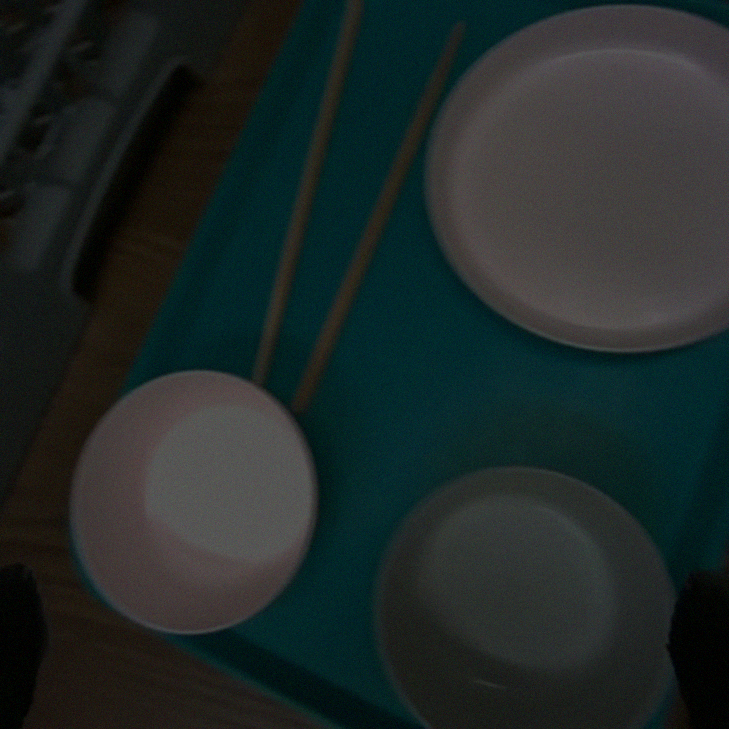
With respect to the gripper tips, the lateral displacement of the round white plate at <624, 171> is 13.7 cm to the right.
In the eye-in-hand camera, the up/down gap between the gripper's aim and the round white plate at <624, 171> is 2.1 cm up.
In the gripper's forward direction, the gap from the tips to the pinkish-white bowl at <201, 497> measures 20.4 cm.
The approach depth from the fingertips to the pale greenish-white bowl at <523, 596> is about 16.0 cm.
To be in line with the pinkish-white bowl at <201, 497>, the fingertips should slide 7.9 cm to the left.
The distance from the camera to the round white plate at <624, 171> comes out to 33.7 cm.
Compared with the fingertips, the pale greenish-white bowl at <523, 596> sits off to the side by 7.7 cm to the right.
